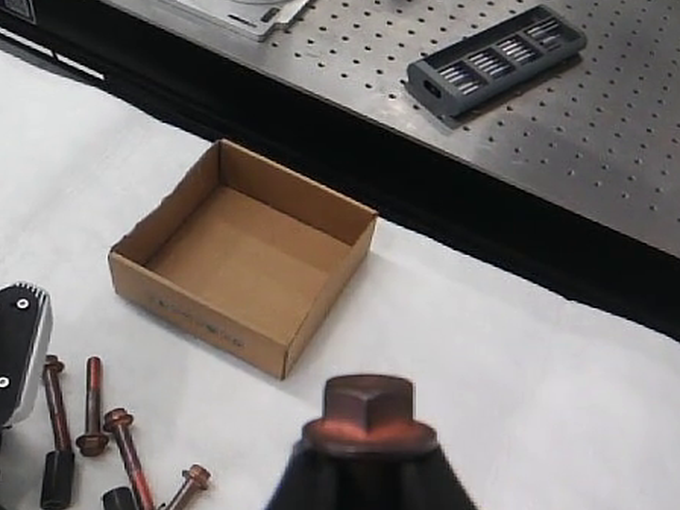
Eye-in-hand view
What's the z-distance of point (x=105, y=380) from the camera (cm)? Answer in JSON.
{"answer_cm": 53.5}

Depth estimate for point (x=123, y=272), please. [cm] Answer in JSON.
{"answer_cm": 54.4}

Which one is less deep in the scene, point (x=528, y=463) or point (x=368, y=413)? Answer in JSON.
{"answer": "point (x=368, y=413)"}

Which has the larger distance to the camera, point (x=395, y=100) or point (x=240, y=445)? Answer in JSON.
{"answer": "point (x=395, y=100)"}

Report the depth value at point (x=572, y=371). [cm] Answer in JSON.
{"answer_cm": 58.3}

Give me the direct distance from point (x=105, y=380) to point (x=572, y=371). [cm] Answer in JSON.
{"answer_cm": 35.3}

